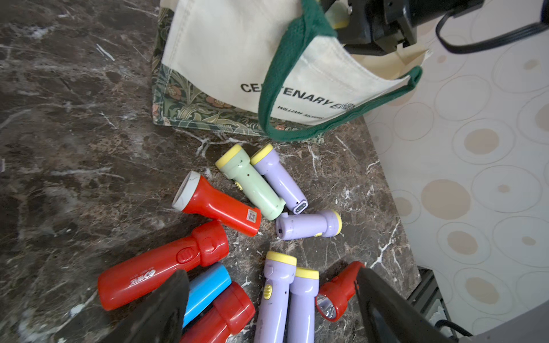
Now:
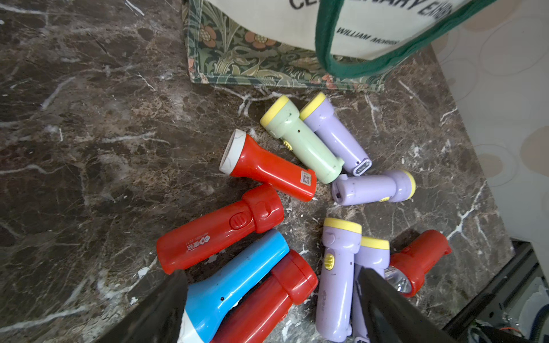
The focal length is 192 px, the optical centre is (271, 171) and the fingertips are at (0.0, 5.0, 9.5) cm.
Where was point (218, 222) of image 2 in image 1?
[165, 257]
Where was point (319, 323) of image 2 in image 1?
out of view
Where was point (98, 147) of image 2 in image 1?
[45, 180]
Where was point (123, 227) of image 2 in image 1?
[61, 262]
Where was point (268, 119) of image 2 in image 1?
[222, 163]
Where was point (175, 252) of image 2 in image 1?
[117, 288]
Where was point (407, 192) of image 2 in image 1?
[335, 229]
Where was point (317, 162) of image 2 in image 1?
[263, 202]
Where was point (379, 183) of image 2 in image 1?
[314, 221]
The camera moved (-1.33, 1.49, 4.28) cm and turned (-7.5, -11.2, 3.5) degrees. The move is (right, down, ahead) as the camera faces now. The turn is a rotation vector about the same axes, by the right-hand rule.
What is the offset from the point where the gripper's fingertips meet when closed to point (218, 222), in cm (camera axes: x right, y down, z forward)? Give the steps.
In image 1: (165, 257)
Lens distortion: small
Without the rotation = (165, 257) rotated by (7.5, 11.2, -3.5) degrees = (217, 227)
Parallax in y = 227 − 222 = 5 px, too small to triangulate
Depth by eye ≈ 18.2 cm
Right of the camera ≈ -5.0 cm
Down from the camera ≈ 4.6 cm
From the fingertips = (right, down, depth) − fingertips = (-5.0, 4.6, 18.2) − (0.0, 5.0, 9.5) = (-5.0, -0.4, 8.7) cm
If I closed now, would that point be between the fingertips? no
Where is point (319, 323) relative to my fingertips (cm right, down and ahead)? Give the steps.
In image 1: out of view, so can't triangulate
Depth by eye ≈ 21.4 cm
Right of the camera ≈ 5.3 cm
Down from the camera ≈ 15.9 cm
From the fingertips = (right, down, depth) − fingertips = (5.3, 15.9, 21.4) − (0.0, 5.0, 9.5) = (5.3, 10.9, 11.9) cm
If I closed now, would that point be between the fingertips? no
